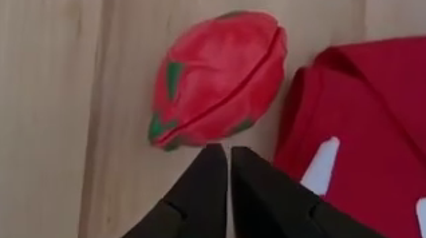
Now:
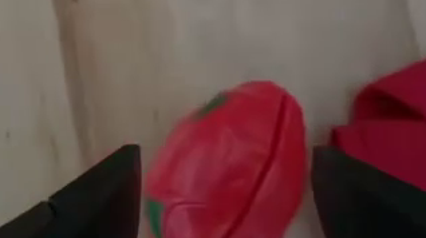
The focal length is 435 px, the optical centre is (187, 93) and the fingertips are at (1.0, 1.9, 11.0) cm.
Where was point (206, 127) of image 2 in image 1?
[223, 27]
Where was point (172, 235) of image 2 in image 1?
[185, 90]
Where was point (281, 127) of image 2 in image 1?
[273, 45]
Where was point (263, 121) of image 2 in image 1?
[262, 37]
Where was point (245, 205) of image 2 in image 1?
[241, 84]
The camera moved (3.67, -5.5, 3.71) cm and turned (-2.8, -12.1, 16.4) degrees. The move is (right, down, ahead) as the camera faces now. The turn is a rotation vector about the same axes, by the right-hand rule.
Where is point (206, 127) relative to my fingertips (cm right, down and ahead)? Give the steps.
Match in image 1: (223, 27)
Lens distortion: small
With the camera's turn undone = (223, 27) rotated by (2.8, 12.1, -16.4) degrees = (293, -19)
Parallax in y = -19 − 127 = -146 px
Pixels from centre = -19 − 93 = -112 px
Depth = (focal length × move down − pixels from centre × move ahead) / parallax = (435 × (-5.5) − (-112) × 3.71) / (-146) = (-2392.5 − (-415.52)) / (-146) = -1976.98 / (-146) = 13.5 cm
Right of the camera = (x − centre x) × depth / focal length = (206 − 187) × 13.5 / 435 = 0.6 cm
Down from the camera = (y − centre y) × depth / focal length = (127 − 93) × 13.5 / 435 = 1.1 cm
Offset = (right, down, depth) − fingertips = (0.6, 1.1, 13.5) − (1.0, 1.9, 11.0) = (-0.4, -0.8, 2.5) cm
If I closed now, would that point be between the fingertips? no
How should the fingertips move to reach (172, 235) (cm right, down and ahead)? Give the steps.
Match in image 1: (185, 90)
Lens distortion: small
With the camera's turn undone = (185, 90) rotated by (2.8, 12.1, -16.4) degrees = (273, 56)
Parallax in y = 56 − 235 = -179 px
Pixels from centre = 56 − 93 = -37 px
Depth = (focal length × move down − pixels from centre × move ahead) / parallax = (435 × (-5.5) − (-37) × 3.71) / (-179) = (-2392.5 − (-137.27)) / (-179) = -2255.23 / (-179) = 12.6 cm
Right of the camera = (x − centre x) × depth / focal length = (172 − 187) × 12.6 / 435 = -0.4 cm
Down from the camera = (y − centre y) × depth / focal length = (235 − 93) × 12.6 / 435 = 4.1 cm
Offset = (right, down, depth) − fingertips = (-0.4, 4.1, 12.6) − (1.0, 1.9, 11.0) = (-1.4, 2.2, 1.6) cm
If I closed now, would that point be between the fingertips? no
